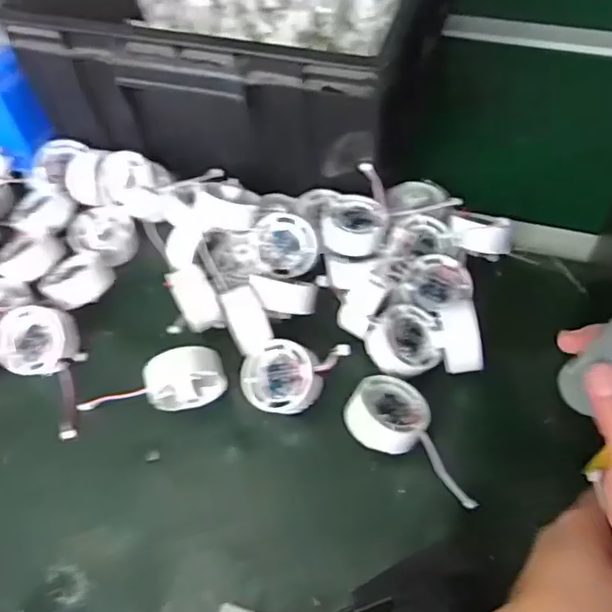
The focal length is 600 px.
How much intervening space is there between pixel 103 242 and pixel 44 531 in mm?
263

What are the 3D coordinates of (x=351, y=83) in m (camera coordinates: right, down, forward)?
(0.035, -0.170, 0.461)

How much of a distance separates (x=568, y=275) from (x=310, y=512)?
0.970 feet

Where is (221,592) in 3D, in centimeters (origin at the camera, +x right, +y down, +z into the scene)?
(-5.7, 19.3, 40.3)

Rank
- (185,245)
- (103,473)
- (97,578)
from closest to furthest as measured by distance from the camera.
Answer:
(97,578) → (103,473) → (185,245)

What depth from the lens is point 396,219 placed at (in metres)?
0.523

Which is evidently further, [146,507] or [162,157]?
[162,157]

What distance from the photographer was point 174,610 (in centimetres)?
39.8

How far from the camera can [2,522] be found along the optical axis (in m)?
0.432

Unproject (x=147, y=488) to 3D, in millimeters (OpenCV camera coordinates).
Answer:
(-117, 135, 445)

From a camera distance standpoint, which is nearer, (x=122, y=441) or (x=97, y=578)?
(x=97, y=578)

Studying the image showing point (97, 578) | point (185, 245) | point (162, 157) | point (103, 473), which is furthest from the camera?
point (162, 157)

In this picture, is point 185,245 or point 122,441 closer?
point 122,441

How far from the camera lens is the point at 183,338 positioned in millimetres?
519

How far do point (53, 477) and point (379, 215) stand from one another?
1.097 feet

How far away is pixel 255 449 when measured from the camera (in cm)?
45.6

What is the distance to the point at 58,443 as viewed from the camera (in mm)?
466

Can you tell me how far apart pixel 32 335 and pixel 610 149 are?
0.685 m

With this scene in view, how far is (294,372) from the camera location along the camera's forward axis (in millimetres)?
451

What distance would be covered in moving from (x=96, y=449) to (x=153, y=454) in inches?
1.78

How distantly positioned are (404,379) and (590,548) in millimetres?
180

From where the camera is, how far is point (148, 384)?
0.452 metres

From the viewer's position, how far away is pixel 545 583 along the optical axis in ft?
1.062
